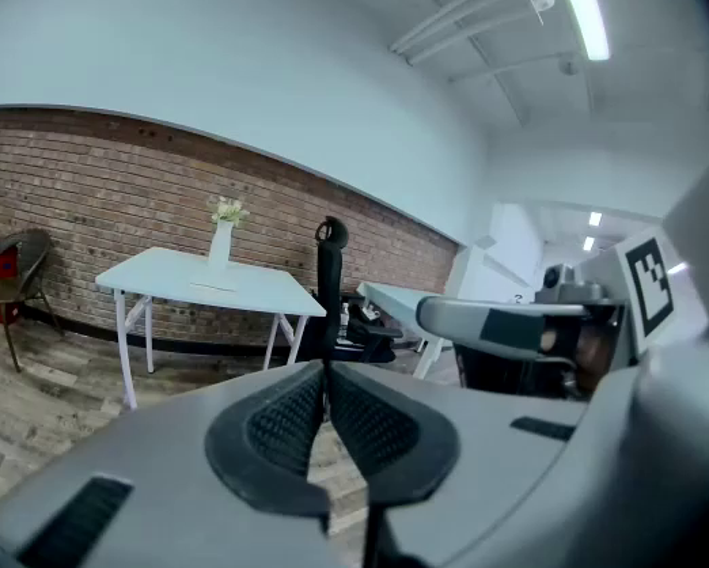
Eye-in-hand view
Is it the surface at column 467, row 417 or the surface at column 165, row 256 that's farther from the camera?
the surface at column 165, row 256

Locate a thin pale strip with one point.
column 213, row 286

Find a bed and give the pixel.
not in this picture

